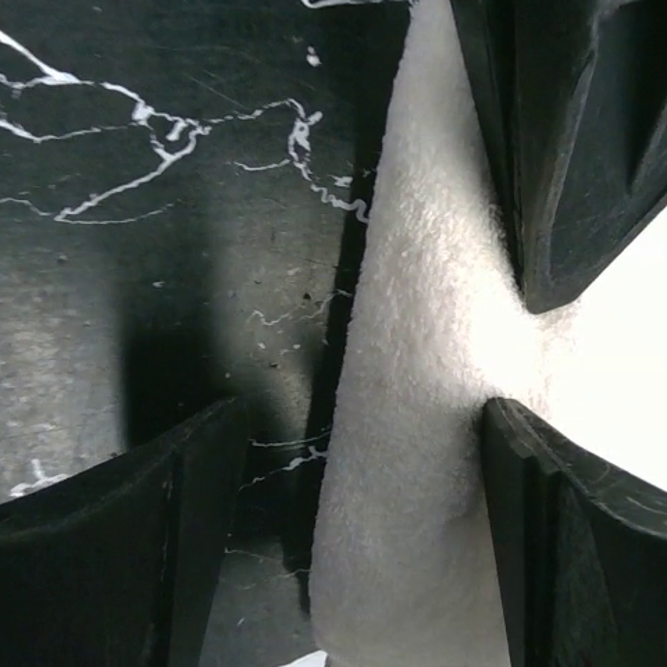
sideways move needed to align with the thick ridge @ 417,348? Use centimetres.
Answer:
1.3 to the right
